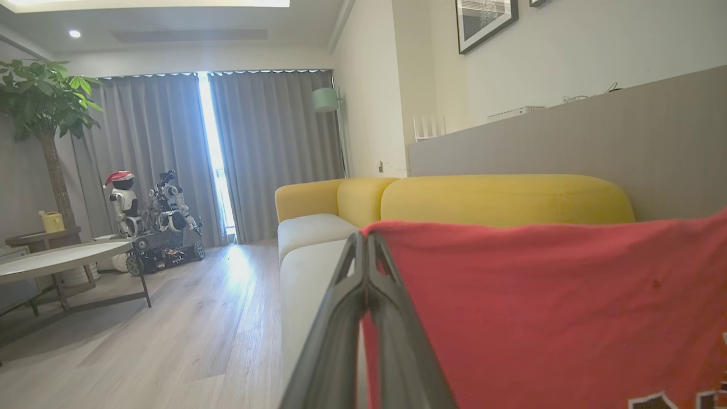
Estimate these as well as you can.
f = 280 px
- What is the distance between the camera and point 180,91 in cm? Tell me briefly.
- About 313 cm from the camera.
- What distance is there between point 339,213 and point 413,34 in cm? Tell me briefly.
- I'd say 161 cm.
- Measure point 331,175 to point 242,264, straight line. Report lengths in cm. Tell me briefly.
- It's about 171 cm.
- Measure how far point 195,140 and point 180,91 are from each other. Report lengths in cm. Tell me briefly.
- My estimate is 58 cm.
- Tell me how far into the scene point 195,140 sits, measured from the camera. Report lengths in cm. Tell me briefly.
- 324 cm.
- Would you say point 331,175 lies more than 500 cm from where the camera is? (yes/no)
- no
